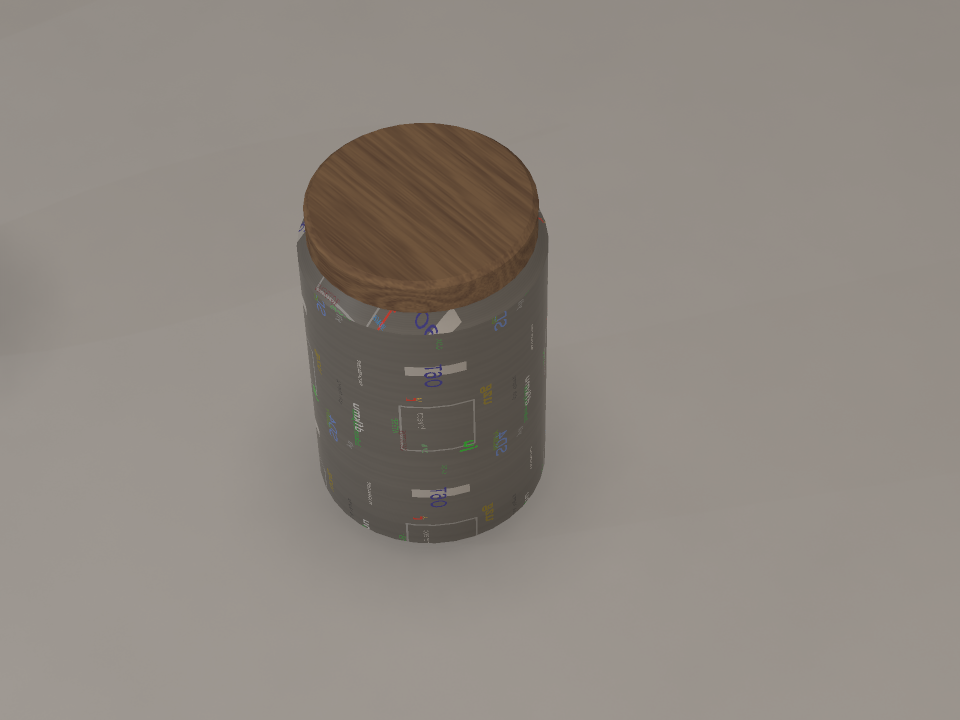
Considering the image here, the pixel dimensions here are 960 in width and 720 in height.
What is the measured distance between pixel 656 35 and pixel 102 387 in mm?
308

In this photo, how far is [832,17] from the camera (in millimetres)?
1005

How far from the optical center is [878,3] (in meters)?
1.011

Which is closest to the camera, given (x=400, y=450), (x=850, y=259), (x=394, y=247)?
(x=394, y=247)

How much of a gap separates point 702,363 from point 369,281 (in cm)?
20.3

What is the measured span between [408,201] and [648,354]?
0.175m

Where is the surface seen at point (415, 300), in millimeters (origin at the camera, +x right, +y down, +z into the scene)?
(-21, -19, 712)

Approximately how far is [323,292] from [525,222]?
0.071 m

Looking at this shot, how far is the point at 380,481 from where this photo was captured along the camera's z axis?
2.570 feet

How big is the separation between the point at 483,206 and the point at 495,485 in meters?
0.114

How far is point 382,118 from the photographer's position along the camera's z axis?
964mm

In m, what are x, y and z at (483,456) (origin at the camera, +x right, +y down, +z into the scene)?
(0.001, 0.034, 0.775)

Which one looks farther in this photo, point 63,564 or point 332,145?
point 332,145

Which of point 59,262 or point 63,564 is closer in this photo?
point 63,564

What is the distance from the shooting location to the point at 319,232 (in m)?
0.722

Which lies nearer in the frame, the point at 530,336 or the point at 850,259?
the point at 530,336

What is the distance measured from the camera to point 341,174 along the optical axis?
740 mm

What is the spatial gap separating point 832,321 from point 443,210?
220 millimetres

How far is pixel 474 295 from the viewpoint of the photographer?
71.6cm

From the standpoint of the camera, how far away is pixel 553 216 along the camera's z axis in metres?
0.923

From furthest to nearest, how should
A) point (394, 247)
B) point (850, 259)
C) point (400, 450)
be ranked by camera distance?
point (850, 259) → point (400, 450) → point (394, 247)

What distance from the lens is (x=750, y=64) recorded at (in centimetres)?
98.5

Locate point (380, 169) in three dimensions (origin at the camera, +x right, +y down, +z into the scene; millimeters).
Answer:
(-34, -64, 742)
